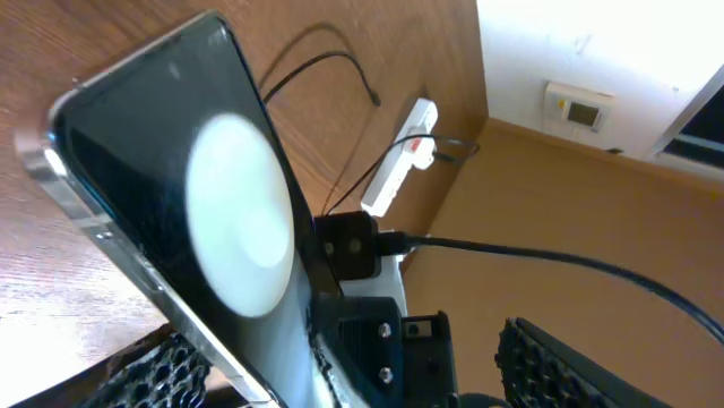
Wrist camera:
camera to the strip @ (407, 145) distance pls The strip @ (407, 145) appears at a camera distance of 0.577 meters.
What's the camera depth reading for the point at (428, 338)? From the lens, the point at (428, 338) is about 0.200 meters away.
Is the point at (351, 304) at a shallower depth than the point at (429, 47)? Yes.
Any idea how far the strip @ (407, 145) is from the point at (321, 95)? The direct distance between the strip @ (407, 145) and the point at (321, 95) works out to 0.203 meters.
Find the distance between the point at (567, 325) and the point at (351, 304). Straight-line distance, the point at (567, 325) to the point at (351, 304): 0.780 meters.
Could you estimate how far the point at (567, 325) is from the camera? The point at (567, 325) is at a depth of 0.767 meters.
